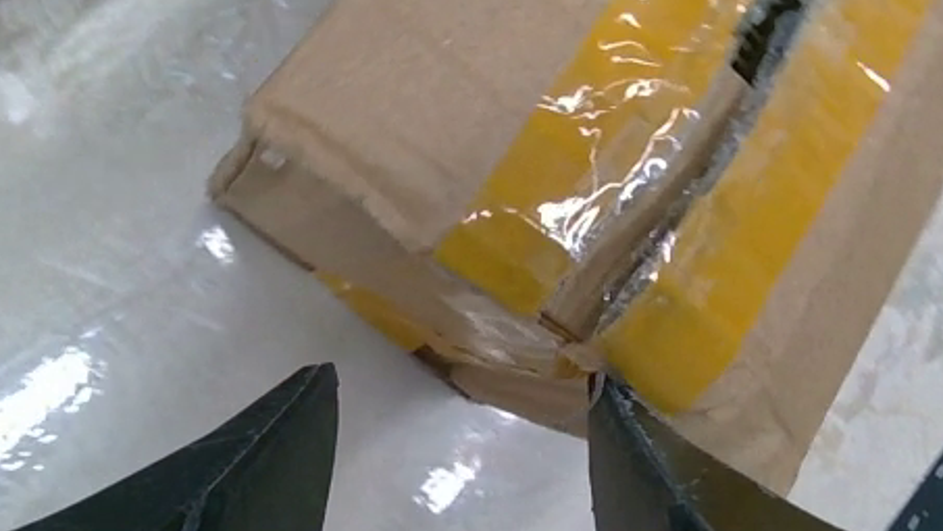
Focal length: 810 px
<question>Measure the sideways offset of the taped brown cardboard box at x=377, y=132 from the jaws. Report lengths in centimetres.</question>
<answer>Just about 1.3 cm left.</answer>
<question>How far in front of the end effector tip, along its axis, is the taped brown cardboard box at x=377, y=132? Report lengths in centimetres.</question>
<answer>Still 2.4 cm.</answer>
